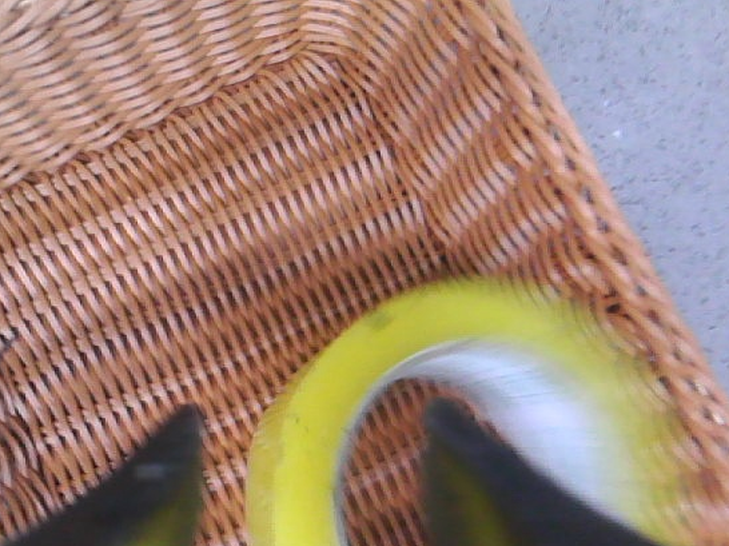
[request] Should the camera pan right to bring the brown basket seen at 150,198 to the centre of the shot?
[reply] no
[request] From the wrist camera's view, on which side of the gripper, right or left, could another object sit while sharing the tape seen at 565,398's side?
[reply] right
